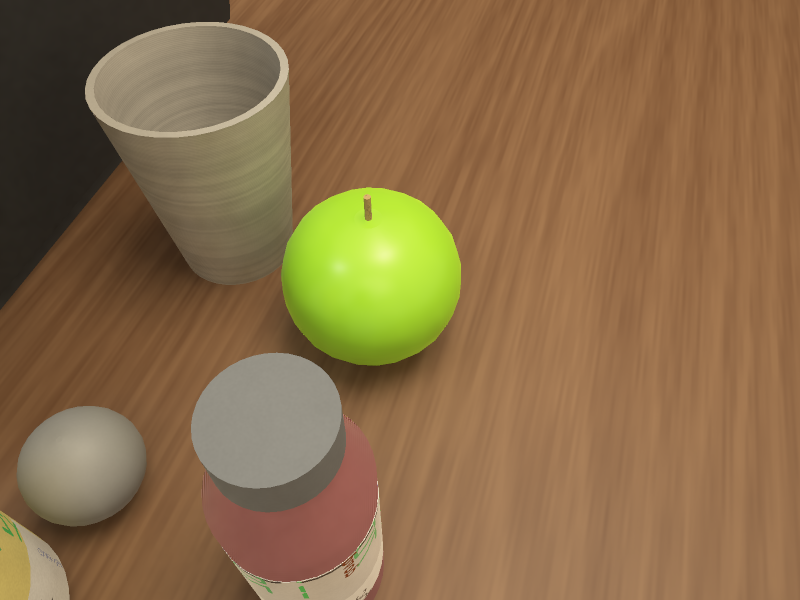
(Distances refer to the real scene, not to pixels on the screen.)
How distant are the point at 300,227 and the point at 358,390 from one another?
6.8 cm

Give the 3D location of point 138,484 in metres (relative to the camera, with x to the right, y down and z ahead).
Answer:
(-0.088, 0.062, 0.212)

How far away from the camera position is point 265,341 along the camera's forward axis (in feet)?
0.87

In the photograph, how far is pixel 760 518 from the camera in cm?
22.0

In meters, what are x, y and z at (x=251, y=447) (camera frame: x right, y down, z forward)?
(-0.029, 0.029, 0.123)

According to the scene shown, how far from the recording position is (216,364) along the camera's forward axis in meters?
0.26

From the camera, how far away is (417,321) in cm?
22.1

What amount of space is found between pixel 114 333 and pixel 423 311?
138 mm

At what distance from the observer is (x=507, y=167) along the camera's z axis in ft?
1.09

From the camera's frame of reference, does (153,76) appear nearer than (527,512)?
No

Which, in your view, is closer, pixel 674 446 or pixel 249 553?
pixel 249 553

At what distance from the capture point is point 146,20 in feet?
1.02

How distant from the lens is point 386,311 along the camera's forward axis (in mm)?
215

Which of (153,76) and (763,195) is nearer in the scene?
(153,76)

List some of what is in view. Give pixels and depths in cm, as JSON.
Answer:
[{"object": "bottle", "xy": [289, 481], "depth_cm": 11.9}, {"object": "ball", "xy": [81, 466], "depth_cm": 19.5}]

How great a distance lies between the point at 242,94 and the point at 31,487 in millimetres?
168

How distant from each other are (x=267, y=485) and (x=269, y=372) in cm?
2.5

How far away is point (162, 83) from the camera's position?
257 mm
